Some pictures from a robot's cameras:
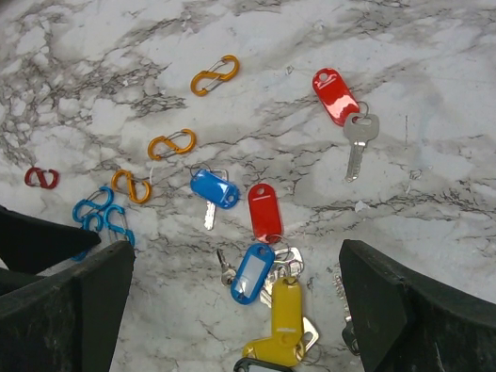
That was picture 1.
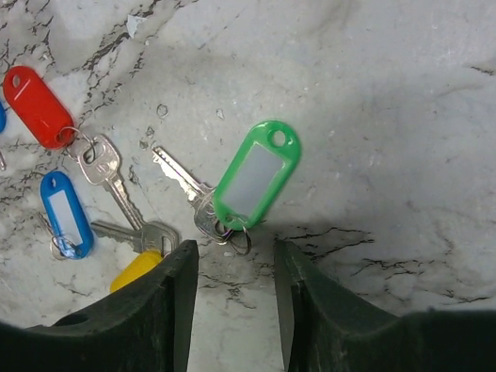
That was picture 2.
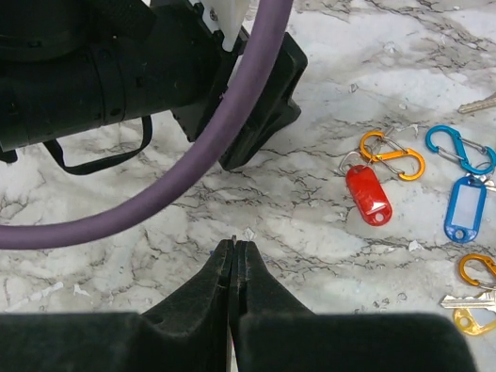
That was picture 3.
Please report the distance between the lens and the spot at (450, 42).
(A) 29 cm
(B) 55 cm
A
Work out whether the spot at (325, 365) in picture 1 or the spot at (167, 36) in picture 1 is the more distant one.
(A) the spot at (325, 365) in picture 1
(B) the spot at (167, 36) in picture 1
B
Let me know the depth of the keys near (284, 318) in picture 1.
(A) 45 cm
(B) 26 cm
B
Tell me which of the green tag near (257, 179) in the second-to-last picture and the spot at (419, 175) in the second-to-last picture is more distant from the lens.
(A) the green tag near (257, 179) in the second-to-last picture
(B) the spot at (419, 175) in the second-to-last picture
A
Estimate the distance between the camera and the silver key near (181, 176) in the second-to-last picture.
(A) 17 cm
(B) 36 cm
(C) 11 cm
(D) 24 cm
A
